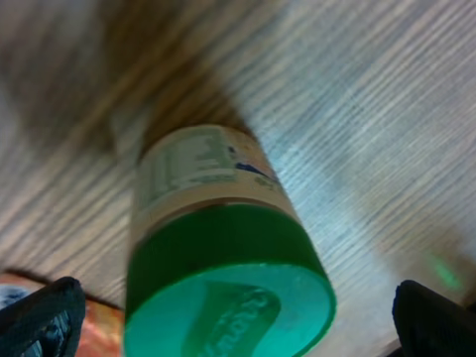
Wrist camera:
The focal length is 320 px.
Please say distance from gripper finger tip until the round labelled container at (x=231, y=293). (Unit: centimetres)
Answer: 1.0cm
